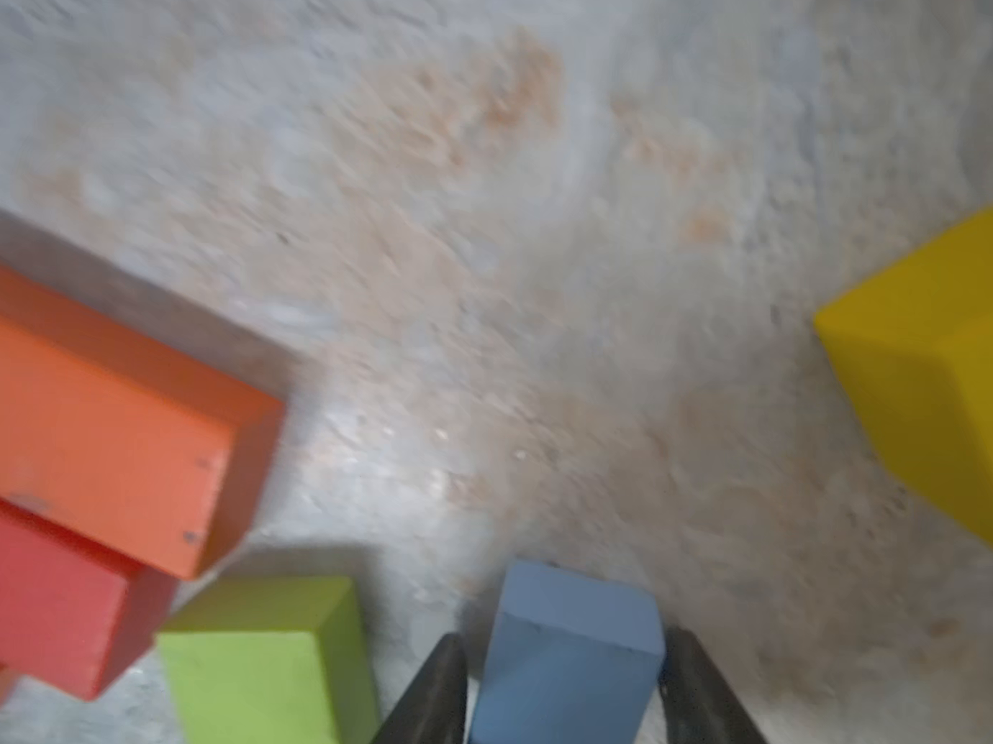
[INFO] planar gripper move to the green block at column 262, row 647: left 55 millimetres / up 9 millimetres
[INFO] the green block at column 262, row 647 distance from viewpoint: 86 millimetres
